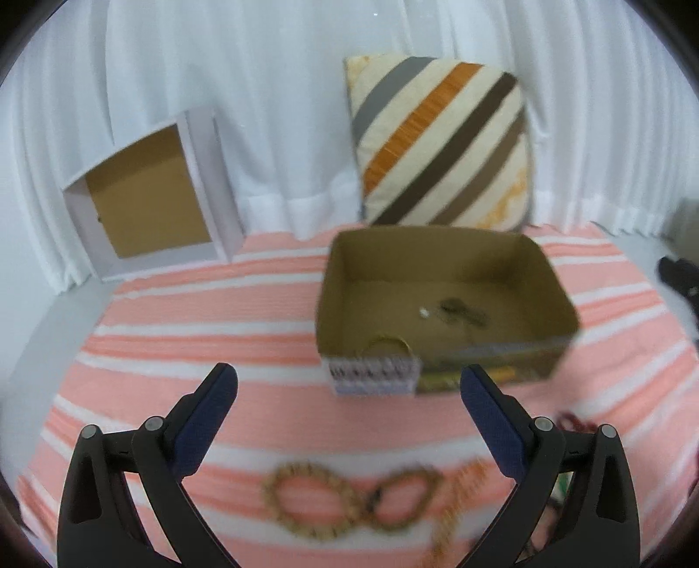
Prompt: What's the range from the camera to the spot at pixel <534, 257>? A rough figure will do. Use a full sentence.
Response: The depth at the spot at pixel <534, 257> is 31 cm.

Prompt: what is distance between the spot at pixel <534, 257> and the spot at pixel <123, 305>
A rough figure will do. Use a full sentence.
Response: The 3D distance between the spot at pixel <534, 257> and the spot at pixel <123, 305> comes to 77 cm.

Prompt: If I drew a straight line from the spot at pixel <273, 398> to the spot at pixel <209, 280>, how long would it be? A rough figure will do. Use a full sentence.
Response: The spot at pixel <273, 398> and the spot at pixel <209, 280> sit about 30 cm from each other.

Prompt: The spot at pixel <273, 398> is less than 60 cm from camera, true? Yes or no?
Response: yes

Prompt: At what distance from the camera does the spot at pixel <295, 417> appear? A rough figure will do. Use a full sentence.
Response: The estimated depth of the spot at pixel <295, 417> from the camera is 26 cm.

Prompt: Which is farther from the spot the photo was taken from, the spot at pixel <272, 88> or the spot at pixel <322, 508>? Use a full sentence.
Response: Comparing the spot at pixel <272, 88> with the spot at pixel <322, 508>, the object at greater depth is the spot at pixel <272, 88>.

